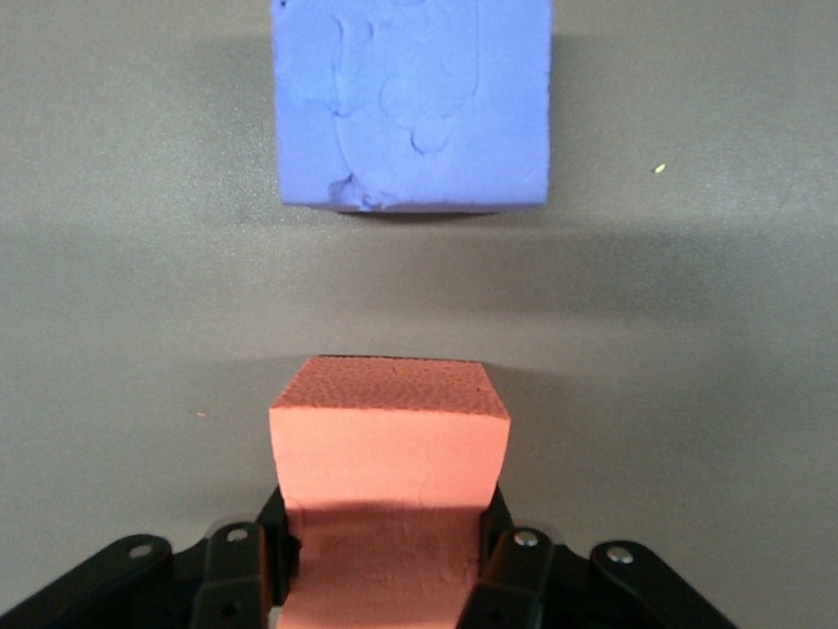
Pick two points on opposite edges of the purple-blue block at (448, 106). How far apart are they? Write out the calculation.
True span ~ 6.0 cm
Endpoints: (275, 106), (549, 106)
Apparent span = 549 - 275 = 274 px
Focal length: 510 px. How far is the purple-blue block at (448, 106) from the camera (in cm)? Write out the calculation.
Distance from the camera = focal length * true span / apparent span = 510 * 6.0 / 274 = 11.2 cm
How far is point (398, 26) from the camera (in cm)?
10.8
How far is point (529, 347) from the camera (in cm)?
17.9
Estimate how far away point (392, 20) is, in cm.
10.7
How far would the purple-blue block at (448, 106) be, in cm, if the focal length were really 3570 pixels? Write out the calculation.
Distance from the camera = focal length * true span / apparent span = 3570 * 6.0 / 274 = 78.2 cm
